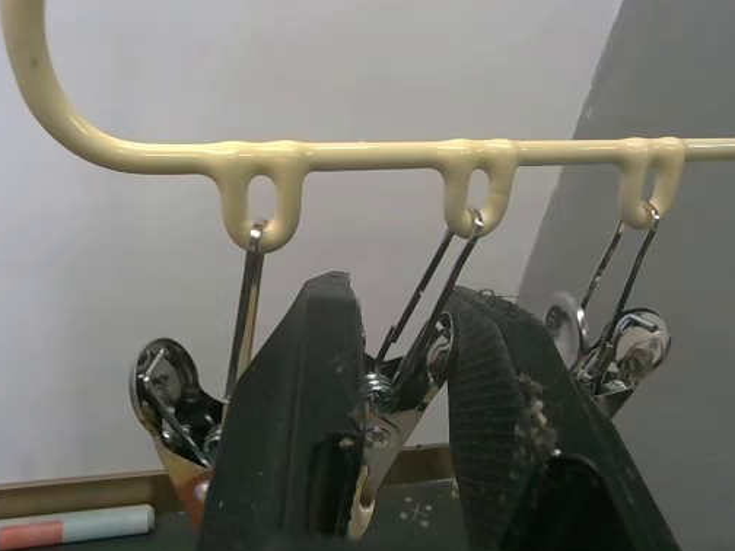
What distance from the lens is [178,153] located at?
11.0 centimetres

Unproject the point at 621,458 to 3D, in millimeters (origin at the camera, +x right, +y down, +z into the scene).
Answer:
(29, 21, 66)

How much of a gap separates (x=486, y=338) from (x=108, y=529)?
1.037m

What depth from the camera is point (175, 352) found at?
0.138 m

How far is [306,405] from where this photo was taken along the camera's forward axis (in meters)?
0.065

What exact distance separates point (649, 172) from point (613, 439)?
123 mm

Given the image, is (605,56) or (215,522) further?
(605,56)

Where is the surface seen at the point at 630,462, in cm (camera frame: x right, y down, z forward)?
(3.0, 2.1, 6.6)

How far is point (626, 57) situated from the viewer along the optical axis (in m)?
0.869

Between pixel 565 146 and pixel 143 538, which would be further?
pixel 143 538

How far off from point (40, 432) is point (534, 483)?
957 millimetres

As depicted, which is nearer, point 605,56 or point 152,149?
point 152,149

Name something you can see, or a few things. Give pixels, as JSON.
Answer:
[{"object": "metal clip", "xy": [393, 389]}]

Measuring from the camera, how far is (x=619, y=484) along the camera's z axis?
64mm

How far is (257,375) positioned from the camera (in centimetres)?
7.2

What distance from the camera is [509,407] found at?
0.072 m

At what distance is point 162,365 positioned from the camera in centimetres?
13.7

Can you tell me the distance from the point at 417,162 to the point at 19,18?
0.080 m
